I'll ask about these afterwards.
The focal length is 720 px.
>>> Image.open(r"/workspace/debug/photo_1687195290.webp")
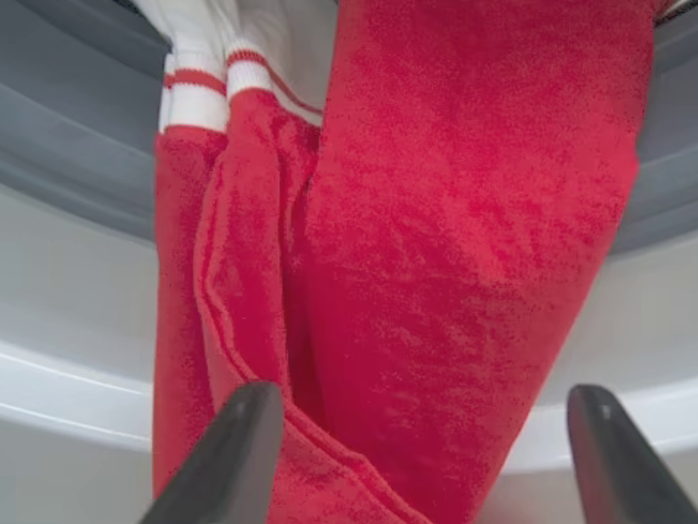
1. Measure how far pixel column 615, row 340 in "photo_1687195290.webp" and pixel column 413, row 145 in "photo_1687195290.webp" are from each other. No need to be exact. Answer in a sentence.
That's roughly 4 inches.
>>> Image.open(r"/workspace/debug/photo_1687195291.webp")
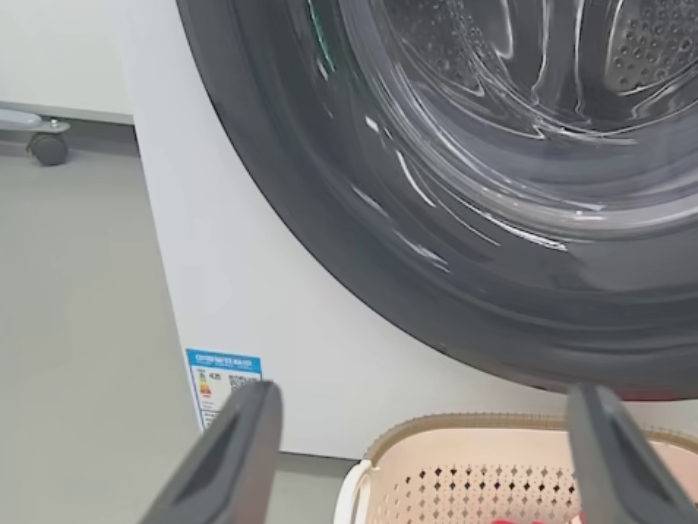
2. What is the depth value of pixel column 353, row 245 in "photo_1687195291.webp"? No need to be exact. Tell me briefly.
Close to 19 inches.
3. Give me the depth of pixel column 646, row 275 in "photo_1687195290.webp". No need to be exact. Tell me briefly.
About 7 inches from the camera.
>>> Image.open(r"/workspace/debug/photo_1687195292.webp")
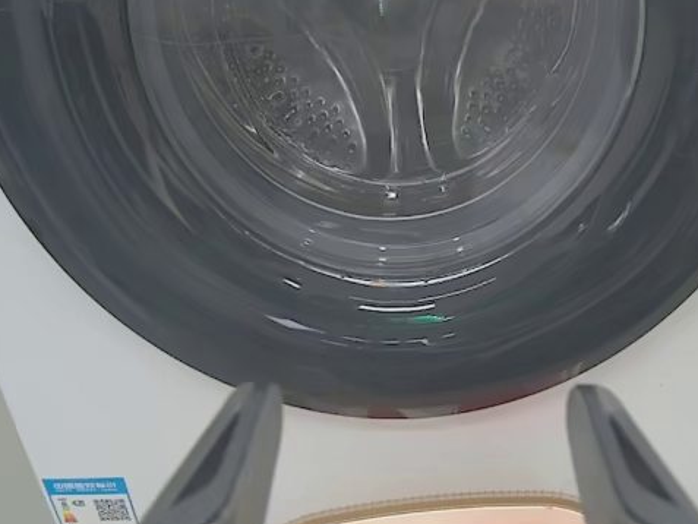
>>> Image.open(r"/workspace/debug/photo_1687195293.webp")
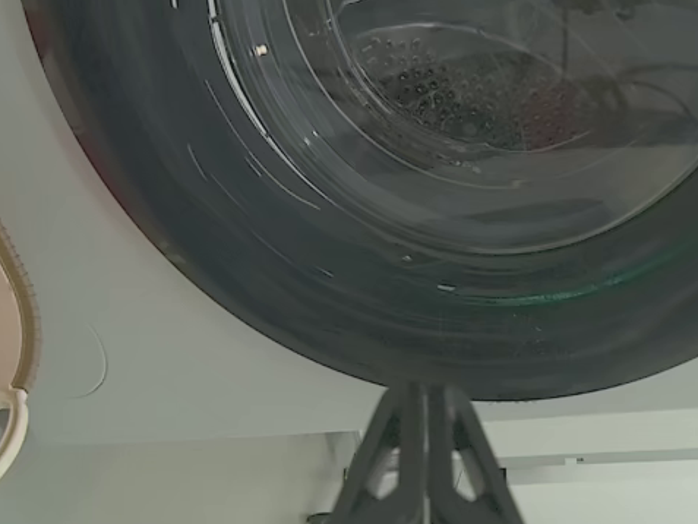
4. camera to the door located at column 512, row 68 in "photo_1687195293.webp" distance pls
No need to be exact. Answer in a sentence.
I'd say 16 inches.
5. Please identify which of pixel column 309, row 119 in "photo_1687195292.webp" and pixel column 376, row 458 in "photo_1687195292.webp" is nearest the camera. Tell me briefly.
pixel column 309, row 119 in "photo_1687195292.webp"
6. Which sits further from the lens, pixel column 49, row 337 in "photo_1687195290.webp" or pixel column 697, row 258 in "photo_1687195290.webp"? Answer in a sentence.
That's pixel column 49, row 337 in "photo_1687195290.webp".
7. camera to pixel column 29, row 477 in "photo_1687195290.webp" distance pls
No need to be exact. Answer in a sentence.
It's roughly 10 inches from the lens.
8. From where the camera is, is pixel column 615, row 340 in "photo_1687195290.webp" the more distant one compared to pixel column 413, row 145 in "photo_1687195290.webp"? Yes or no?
yes
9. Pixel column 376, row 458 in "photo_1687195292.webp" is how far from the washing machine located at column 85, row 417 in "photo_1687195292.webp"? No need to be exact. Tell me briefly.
Best guess: 9 inches.
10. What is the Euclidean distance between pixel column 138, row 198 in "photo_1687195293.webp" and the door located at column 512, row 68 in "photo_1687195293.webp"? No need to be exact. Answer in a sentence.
That's roughly 9 inches.
